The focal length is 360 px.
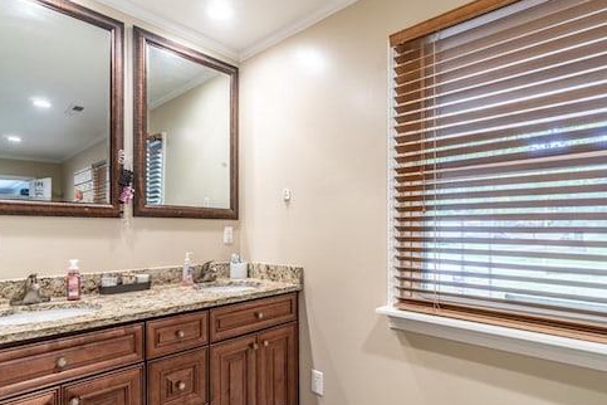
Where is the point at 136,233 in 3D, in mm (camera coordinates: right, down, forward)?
(-964, 178, 1969)

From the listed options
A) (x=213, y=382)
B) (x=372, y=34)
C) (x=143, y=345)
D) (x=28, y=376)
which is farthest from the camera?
(x=372, y=34)

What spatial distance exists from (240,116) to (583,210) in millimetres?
1984

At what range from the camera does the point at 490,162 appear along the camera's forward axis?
1592 millimetres

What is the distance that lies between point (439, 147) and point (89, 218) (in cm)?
176

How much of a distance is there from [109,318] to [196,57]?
1746 millimetres

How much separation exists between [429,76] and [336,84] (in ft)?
1.70

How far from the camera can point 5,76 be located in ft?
5.08

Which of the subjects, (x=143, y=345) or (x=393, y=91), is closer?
(x=143, y=345)

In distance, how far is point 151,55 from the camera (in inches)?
82.9

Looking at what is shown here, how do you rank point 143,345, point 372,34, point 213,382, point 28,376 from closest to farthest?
point 28,376, point 143,345, point 213,382, point 372,34

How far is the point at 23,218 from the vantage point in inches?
61.8

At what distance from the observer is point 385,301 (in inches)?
71.9

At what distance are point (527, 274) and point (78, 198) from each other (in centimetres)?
206

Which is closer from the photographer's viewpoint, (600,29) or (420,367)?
(600,29)

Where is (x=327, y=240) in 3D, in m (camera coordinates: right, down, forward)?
(0.13, 0.22, 2.08)

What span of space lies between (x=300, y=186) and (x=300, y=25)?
38.2 inches

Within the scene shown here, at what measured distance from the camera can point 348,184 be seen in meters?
2.01

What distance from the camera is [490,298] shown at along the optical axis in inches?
61.3

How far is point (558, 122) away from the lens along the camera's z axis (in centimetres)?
146

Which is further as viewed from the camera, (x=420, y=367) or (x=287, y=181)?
(x=287, y=181)

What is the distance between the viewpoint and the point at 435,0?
1.77m

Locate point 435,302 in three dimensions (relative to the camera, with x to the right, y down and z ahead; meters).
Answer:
(0.59, 0.46, 1.67)
